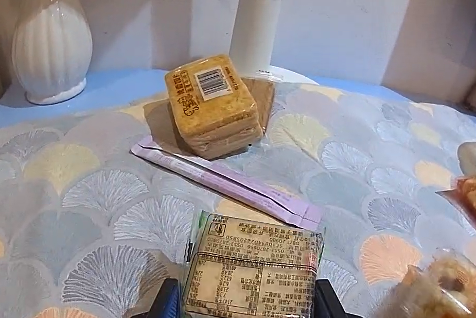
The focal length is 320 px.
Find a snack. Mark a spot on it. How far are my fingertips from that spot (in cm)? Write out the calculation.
Where the fingertips would meet: at (239, 286), depth ≈ 13.1 cm
Snack: at (214, 110), depth ≈ 20.9 cm
Forward = object depth − fingertip depth = 20.9 − 13.1 = 7.8 cm
Right of the fingertips ≈ -1.7 cm
Down from the fingertips ≈ -9.9 cm
Straight-line distance = √(forward² + right² + down²) = √(7.8² + (-1.7)² + (-9.9)²) = 12.7 cm
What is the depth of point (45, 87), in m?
0.268
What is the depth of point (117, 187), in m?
0.195
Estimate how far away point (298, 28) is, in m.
0.382
